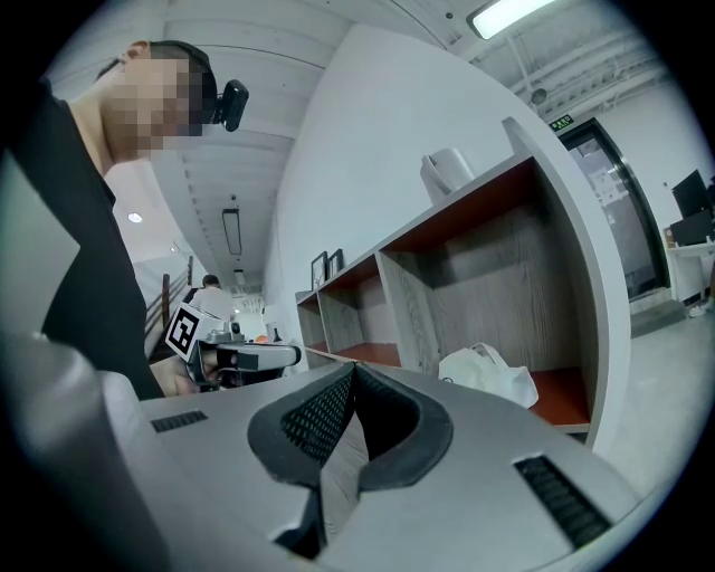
Taking depth into account, what's the distance between the point at 454,297 and the point at 207,263 in meters? Just the number. -> 4.287
Camera distance of the point at 325,153 in meters? Just the number. -> 0.738
Is the point at 444,332 nearer to the point the photo was taken from than the point at 234,221? True or false? -> true
Let me check the distance from the point at 234,221 to the point at 256,216. Give it in meters. Just the number. -> 0.547
What's the depth to the point at 256,216 in meters? Just the number. -> 2.224
